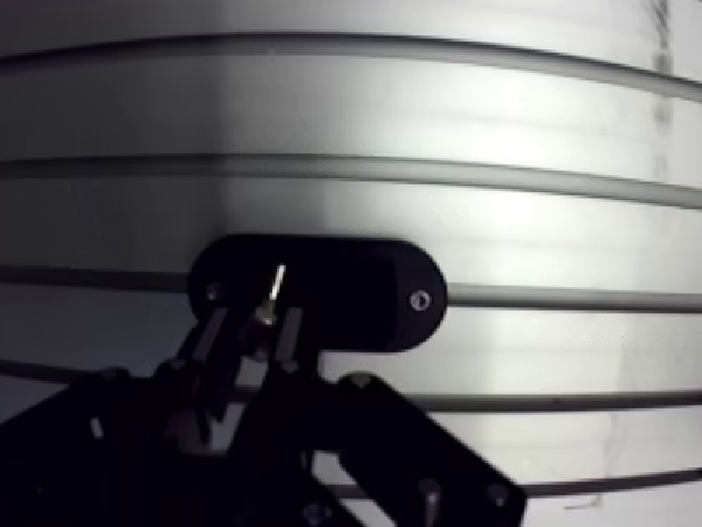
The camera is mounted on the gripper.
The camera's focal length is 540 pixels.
how far away is the spot at pixel [32, 23] from the camera in this shot
(Unit: inches)

7.7 inches

How far away from the viewer does the spot at pixel [433, 191] sit, in inches?

8.3 inches

The spot at pixel [11, 331] — depth, in inches?

8.9 inches

The spot at pixel [606, 261] — depth, in inches?

8.5 inches

What depth would a depth sensor at the camera report for the spot at pixel [492, 307], in inches?

8.7 inches

Guess how far the spot at pixel [112, 338] is from the lens. (Unit: inches)

8.9 inches

Let me know the depth of the spot at pixel [669, 466]. (Unit: inches)

9.3 inches

